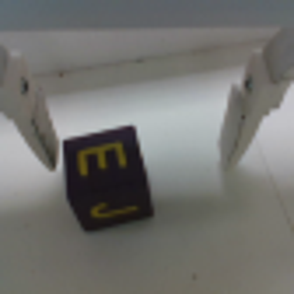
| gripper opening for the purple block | 31 millimeters |
